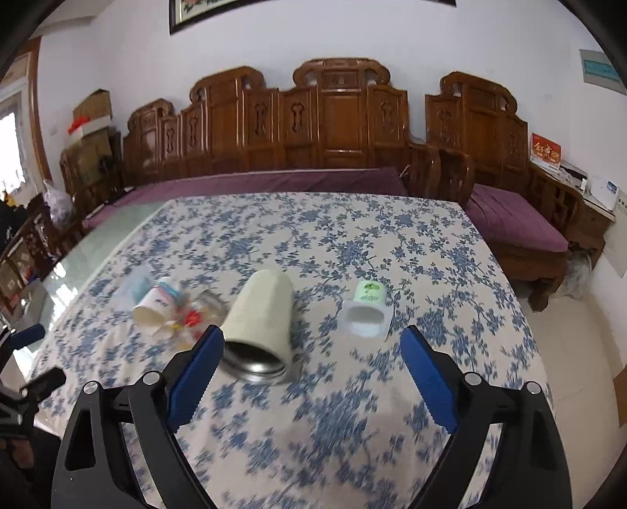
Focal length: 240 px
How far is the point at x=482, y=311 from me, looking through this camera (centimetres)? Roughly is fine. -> About 32 cm
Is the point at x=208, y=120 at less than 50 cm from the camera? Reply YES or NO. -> NO
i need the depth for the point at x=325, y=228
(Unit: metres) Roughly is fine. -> About 0.53 m
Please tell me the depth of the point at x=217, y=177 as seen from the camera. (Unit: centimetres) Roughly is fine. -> About 128 cm
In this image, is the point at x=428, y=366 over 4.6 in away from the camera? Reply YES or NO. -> NO
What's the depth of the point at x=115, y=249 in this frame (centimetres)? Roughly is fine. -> About 54 cm
